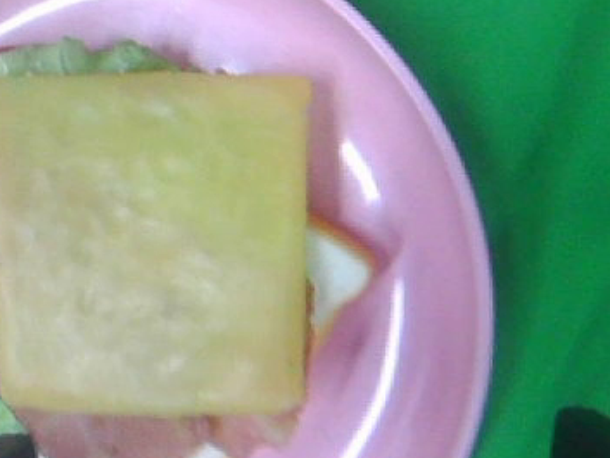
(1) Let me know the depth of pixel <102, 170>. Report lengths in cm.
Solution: 22.3 centimetres.
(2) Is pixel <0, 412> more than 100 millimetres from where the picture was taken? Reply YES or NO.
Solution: YES.
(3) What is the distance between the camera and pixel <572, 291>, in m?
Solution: 0.238 metres.
